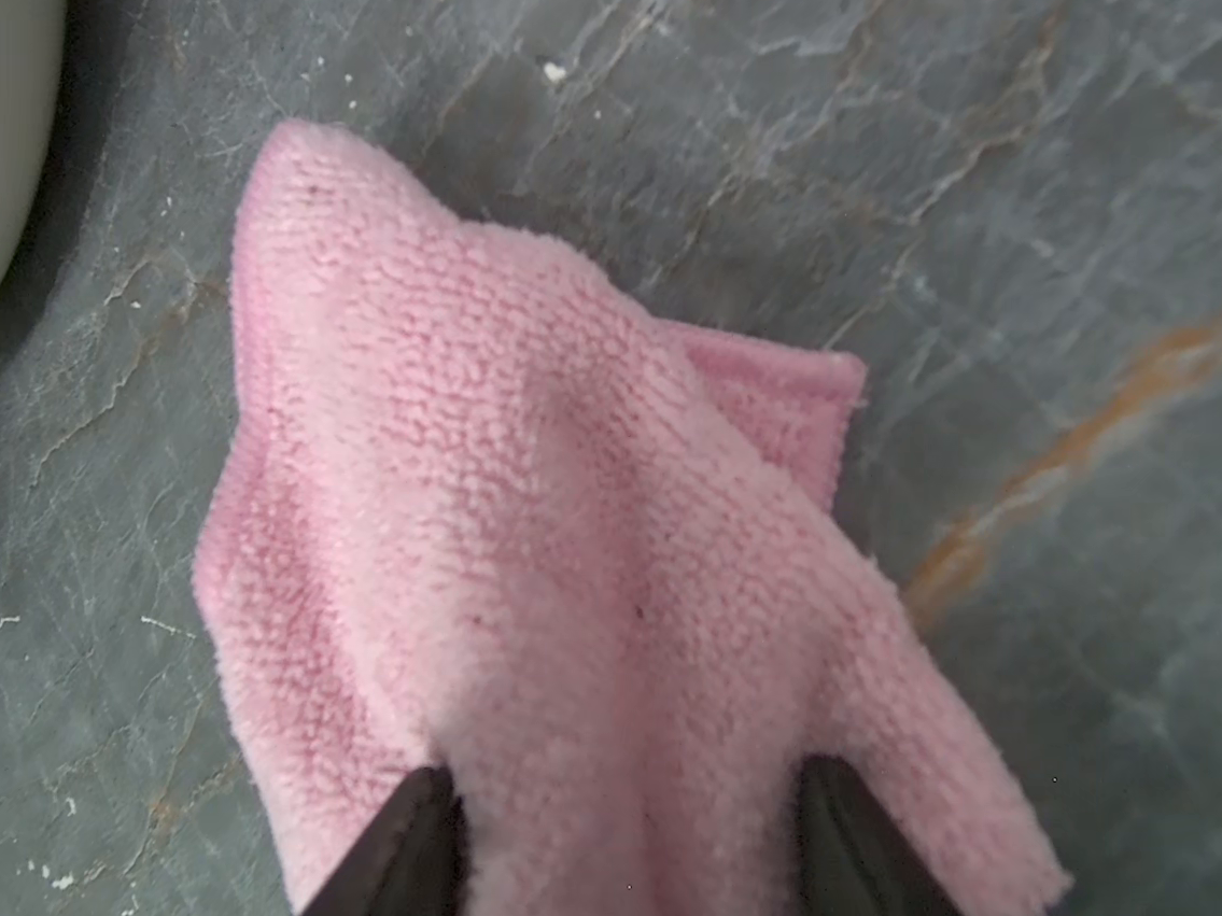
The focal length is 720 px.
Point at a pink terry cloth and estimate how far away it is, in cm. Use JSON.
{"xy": [530, 572], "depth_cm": 8.7}
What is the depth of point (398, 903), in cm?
7.1
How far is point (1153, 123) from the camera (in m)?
0.083
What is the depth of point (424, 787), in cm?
8.6
